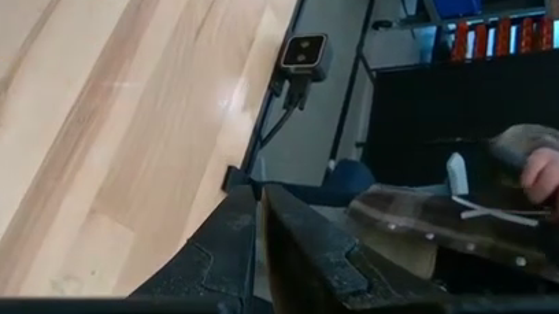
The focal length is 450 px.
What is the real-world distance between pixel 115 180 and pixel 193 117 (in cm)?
9.5

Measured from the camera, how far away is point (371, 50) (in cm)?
297.9

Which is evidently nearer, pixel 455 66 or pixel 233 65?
pixel 233 65

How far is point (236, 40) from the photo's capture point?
16.60 inches

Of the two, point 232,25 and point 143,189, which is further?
point 232,25

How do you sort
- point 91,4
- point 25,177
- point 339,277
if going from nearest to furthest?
point 339,277, point 25,177, point 91,4

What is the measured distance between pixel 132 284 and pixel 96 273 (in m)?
0.034

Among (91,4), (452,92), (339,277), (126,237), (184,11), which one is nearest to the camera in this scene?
(339,277)

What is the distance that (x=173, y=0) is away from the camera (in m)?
0.347

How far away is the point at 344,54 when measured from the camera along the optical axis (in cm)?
262.7

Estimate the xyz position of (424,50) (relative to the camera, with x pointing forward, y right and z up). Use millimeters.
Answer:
(3654, 1129, 855)

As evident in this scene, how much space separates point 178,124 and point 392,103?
8.790 feet

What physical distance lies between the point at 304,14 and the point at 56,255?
0.396m

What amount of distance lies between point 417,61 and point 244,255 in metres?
3.846

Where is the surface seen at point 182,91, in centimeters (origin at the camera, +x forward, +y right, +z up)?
(36.0, -8.1, 5.5)

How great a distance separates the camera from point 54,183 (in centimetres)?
26.4

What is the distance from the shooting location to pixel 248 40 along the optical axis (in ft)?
1.435

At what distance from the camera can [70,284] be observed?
276 mm

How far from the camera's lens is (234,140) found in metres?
0.424

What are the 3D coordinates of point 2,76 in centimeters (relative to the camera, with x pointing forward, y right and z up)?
(23.3, -15.9, 4.6)

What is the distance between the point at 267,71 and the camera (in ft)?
1.536

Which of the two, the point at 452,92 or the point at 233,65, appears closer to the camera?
the point at 233,65

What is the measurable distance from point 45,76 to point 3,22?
0.039 m
